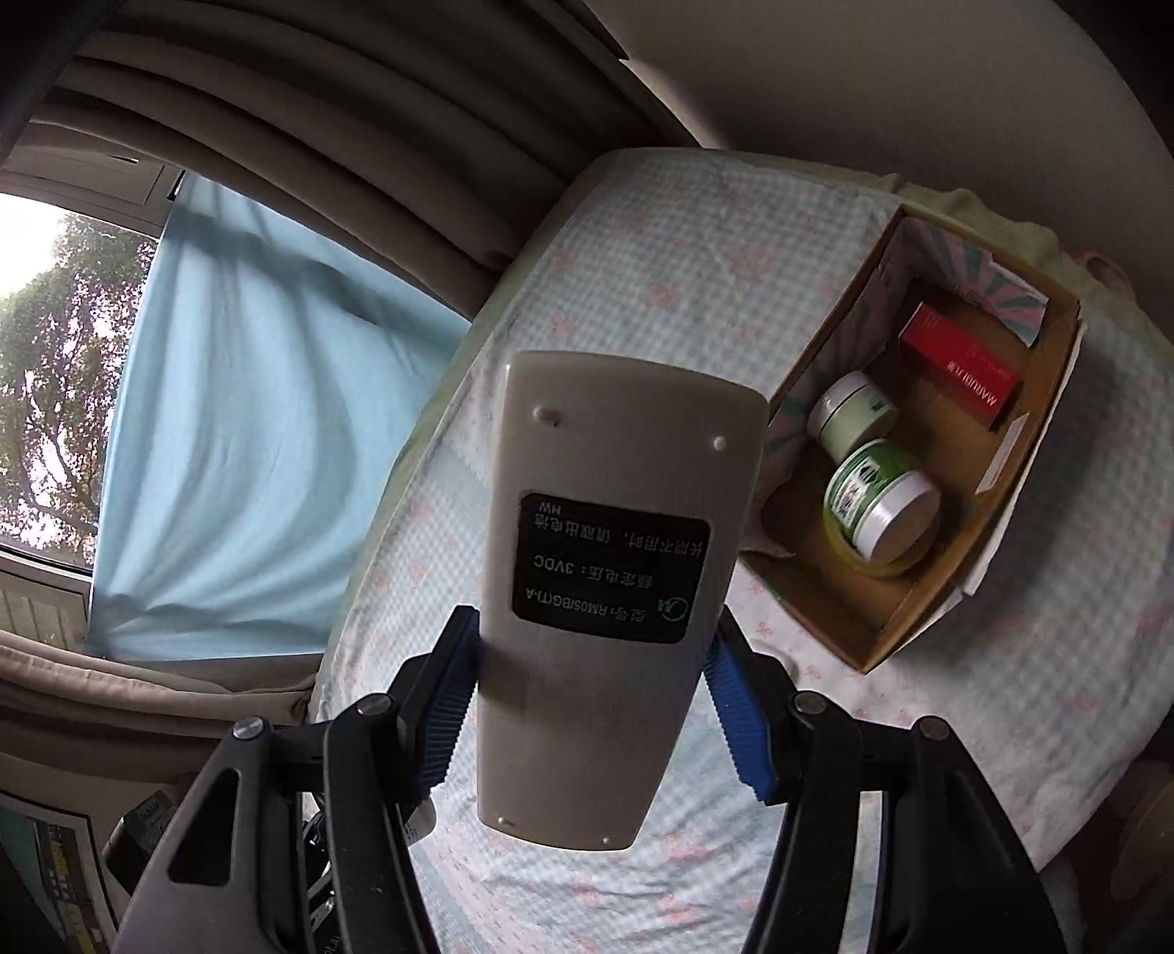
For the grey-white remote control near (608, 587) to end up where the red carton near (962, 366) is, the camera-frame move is 0.28m to the right, 0.12m up and 0.15m forward.
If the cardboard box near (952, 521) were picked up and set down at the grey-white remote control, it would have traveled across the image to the left.
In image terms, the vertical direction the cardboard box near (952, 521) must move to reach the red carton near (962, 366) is up.
